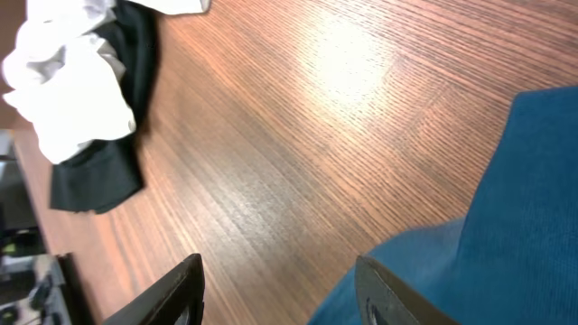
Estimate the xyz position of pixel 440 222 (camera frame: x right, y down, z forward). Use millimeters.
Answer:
(89, 35, 168)

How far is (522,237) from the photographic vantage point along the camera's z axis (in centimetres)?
13.3

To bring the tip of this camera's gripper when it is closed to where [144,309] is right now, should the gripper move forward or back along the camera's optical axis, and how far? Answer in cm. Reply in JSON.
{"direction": "back", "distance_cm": 3.6}

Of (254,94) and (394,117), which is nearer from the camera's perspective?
(394,117)

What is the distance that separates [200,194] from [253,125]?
8.7 centimetres

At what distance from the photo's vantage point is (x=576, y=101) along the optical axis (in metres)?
0.131

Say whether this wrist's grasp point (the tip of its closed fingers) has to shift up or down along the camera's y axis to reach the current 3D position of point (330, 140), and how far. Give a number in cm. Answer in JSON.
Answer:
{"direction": "up", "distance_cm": 5.0}

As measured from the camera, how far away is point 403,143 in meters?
0.182

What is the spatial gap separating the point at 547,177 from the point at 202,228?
250mm

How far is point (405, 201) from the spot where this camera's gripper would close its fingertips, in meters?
0.112

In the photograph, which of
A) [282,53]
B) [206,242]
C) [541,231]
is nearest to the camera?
[541,231]

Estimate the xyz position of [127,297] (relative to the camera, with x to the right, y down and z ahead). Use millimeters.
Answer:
(-183, 157, 336)

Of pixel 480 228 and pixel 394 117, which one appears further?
pixel 394 117

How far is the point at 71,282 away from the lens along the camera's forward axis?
1.363ft

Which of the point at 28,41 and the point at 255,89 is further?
the point at 28,41

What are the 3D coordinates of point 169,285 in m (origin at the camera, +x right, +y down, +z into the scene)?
(-0.028, 0.030, 0.069)

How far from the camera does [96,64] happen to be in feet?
1.065

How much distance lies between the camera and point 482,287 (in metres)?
0.138

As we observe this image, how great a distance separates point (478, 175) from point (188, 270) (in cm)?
15.6

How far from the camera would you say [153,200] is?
32.1cm

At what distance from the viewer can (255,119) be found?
24.9 cm

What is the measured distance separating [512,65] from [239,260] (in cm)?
23.0

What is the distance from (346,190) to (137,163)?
25.9 cm

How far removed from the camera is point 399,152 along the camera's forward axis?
0.183 m

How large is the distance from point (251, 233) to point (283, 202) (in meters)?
0.041

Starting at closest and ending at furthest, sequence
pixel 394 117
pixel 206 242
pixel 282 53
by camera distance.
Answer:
pixel 394 117 < pixel 282 53 < pixel 206 242

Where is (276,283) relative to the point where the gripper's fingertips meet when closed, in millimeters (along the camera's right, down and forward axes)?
(-7, 59, 131)
